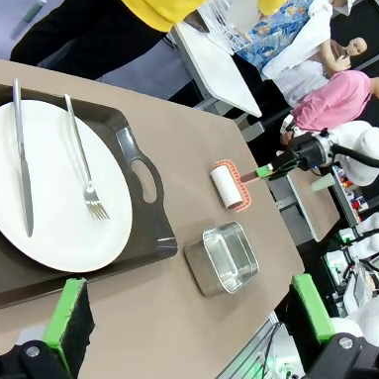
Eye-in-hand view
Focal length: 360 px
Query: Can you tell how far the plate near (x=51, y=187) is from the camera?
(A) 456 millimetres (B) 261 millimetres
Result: (A)
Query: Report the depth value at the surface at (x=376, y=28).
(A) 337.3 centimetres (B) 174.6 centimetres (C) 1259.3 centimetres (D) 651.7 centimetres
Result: (A)
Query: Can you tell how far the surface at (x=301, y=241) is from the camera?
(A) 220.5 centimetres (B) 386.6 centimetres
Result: (A)
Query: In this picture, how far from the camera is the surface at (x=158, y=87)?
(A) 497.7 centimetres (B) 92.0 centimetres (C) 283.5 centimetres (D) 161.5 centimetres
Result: (C)
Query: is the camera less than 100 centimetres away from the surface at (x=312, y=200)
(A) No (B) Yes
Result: (A)
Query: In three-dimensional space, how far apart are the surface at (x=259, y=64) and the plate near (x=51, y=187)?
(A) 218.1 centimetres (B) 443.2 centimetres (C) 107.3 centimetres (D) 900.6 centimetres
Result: (A)
